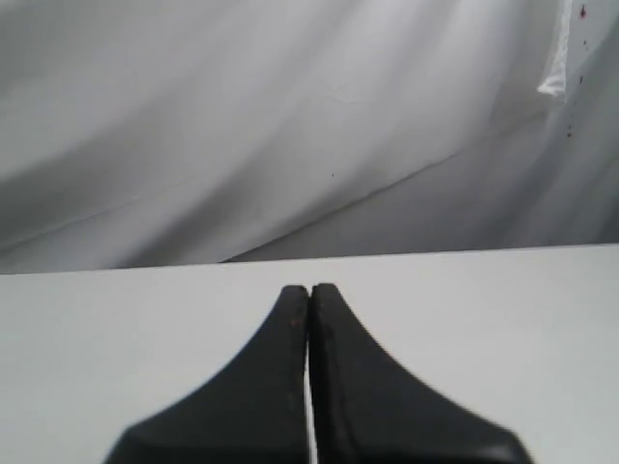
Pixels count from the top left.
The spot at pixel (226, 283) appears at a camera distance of 608 millimeters.
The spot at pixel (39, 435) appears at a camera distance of 382 millimeters.
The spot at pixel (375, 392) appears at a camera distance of 69 millimeters.
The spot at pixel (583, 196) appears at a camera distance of 1041 millimeters.
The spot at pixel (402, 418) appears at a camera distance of 62 millimeters.
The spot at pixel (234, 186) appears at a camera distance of 850 millimeters.
